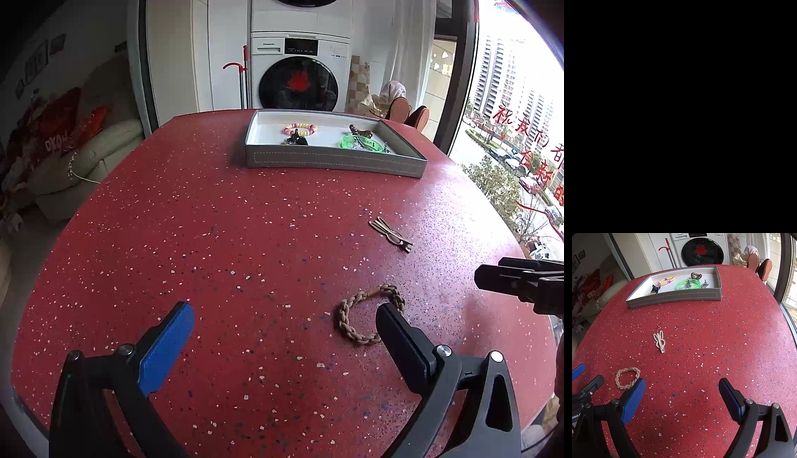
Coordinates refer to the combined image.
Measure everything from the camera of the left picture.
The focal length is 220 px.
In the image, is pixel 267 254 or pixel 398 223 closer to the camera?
pixel 267 254

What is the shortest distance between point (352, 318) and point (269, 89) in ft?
4.524

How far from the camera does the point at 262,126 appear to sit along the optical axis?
415mm

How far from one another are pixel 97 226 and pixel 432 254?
42.6cm

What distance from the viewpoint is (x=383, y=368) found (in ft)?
0.415

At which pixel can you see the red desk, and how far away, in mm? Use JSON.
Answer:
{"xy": [246, 229], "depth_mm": 216}

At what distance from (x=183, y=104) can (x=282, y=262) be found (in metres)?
1.162

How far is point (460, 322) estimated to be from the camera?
0.143 metres

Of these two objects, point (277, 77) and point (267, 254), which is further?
point (277, 77)

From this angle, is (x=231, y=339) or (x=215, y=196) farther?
(x=215, y=196)

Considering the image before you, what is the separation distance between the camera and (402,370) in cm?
7.2

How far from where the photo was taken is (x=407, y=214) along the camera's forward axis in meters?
0.241

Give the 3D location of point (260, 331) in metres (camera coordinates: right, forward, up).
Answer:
(-0.017, 0.148, -0.066)

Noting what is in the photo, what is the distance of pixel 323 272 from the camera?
0.606ft

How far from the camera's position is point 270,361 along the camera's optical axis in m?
0.133

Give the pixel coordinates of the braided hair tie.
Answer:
[366,313]

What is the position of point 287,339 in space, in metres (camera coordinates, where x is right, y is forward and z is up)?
(0.002, 0.144, -0.070)

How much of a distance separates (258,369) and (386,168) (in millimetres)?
312

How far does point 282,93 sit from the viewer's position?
3.691 ft
